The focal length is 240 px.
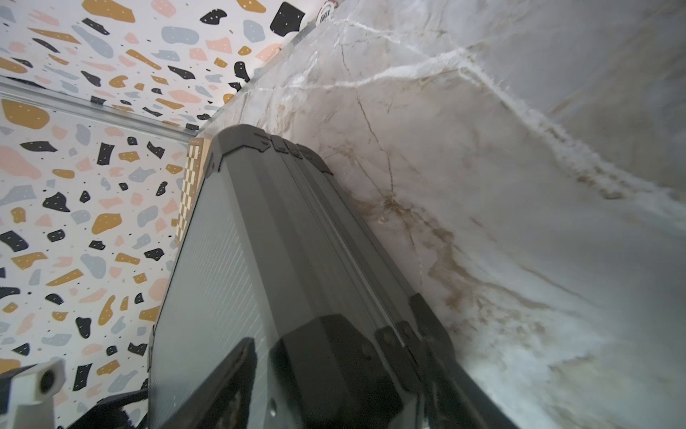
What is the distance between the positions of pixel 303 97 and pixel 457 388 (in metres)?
0.294

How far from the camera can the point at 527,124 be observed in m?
0.128

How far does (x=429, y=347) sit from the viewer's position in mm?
87

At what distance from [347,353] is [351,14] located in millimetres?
277

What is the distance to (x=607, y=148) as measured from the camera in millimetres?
107

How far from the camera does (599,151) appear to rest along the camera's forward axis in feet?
0.355

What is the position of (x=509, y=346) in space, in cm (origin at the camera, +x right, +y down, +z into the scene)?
(9.0, 6.5, 12.6)

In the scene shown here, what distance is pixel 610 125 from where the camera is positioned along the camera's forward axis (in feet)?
0.350

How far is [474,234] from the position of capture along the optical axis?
0.142 metres

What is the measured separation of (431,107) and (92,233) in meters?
0.801

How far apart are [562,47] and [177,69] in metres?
0.552

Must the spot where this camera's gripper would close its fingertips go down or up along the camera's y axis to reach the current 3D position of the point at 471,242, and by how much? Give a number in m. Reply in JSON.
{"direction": "up", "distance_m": 0.034}

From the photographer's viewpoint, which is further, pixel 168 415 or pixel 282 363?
pixel 168 415

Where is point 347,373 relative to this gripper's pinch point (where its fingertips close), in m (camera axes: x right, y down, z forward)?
(0.003, 0.002, -0.011)

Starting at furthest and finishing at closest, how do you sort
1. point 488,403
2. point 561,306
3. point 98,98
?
point 98,98, point 561,306, point 488,403

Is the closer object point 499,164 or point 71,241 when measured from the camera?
point 499,164

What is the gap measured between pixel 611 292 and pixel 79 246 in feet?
2.882

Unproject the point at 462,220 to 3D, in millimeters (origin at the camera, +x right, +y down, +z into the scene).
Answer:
(76, 4, 148)

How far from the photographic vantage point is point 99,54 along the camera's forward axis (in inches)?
16.36

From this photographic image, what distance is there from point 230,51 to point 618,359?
1.692 ft

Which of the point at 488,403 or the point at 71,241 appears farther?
the point at 71,241

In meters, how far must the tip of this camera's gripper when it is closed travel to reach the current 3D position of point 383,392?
0.020

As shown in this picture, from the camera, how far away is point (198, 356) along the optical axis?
0.171m

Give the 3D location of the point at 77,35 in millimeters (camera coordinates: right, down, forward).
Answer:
(-407, -259, 375)

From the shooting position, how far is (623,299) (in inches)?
3.93

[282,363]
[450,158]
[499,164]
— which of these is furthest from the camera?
[450,158]

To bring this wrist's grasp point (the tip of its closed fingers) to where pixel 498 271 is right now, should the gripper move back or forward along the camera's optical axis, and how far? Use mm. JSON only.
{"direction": "forward", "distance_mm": 37}
